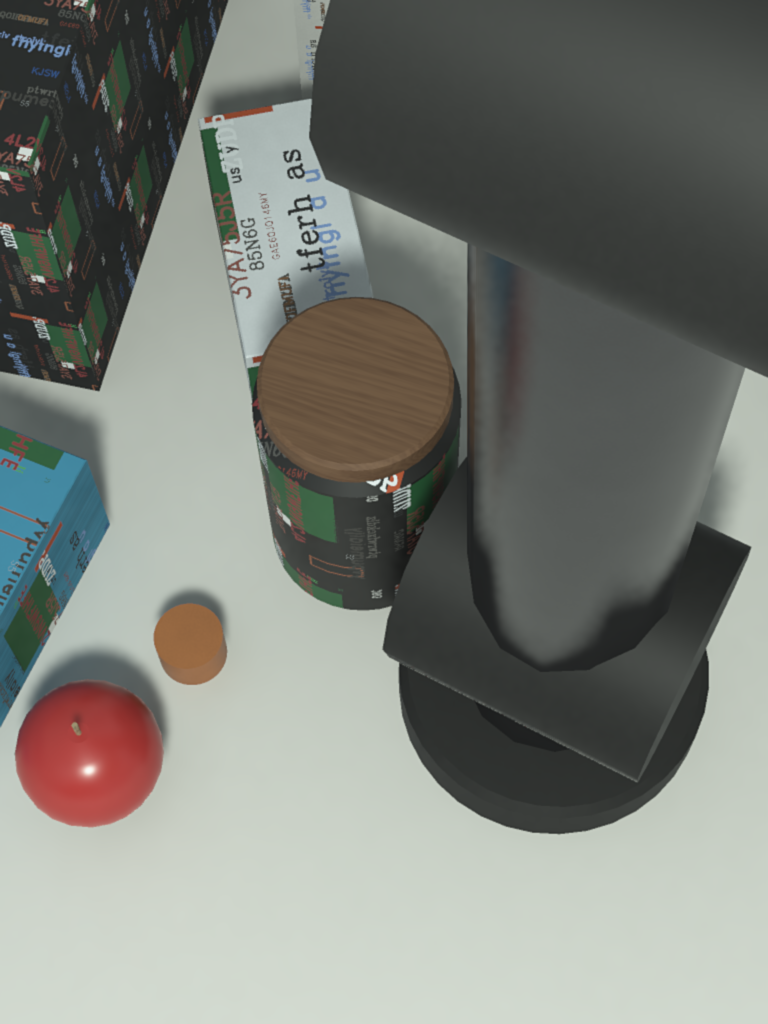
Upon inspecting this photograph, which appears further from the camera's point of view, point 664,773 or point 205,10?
point 205,10

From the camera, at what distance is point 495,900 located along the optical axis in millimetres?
824

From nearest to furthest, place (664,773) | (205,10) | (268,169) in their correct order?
(664,773) < (268,169) < (205,10)

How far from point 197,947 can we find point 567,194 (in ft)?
1.703

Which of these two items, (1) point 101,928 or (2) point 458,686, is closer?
(2) point 458,686

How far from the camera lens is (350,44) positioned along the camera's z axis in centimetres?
38.4

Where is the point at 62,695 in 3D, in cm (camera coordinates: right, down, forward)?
(-14.0, 8.0, 80.9)

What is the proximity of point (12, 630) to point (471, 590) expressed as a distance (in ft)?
0.741

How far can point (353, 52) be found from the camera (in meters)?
0.384

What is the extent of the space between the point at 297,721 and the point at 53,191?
262 millimetres

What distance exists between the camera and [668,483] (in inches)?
21.64

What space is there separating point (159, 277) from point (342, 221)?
12.1 centimetres

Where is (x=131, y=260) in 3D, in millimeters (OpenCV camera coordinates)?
(-128, -127, 941)

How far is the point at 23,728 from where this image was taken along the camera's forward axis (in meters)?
0.810

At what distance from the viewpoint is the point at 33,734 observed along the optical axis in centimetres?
80.2

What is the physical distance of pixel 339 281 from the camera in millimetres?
874

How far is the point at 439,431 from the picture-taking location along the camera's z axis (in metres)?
0.755

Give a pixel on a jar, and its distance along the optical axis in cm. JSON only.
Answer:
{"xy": [354, 444], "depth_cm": 74.7}
